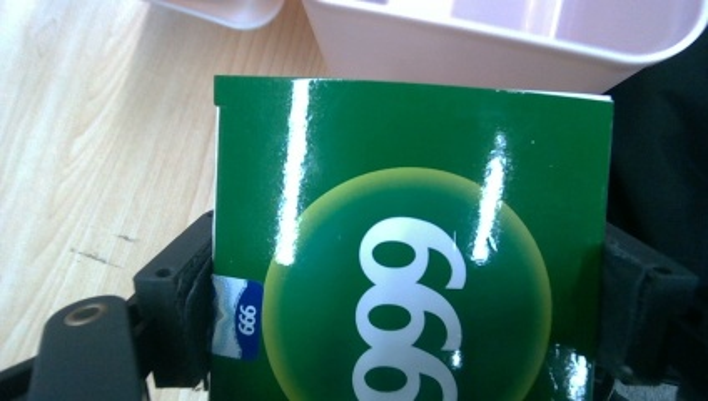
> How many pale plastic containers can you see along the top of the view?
There are two pale plastic containers, both only partly in view.
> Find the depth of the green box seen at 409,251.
7.1 cm.
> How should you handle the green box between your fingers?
Grip it lightly by its opposite sides so that you don't crush it.
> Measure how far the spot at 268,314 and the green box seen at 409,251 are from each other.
3.1 cm.
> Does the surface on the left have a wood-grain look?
Yes, it has a light wood-grain look.
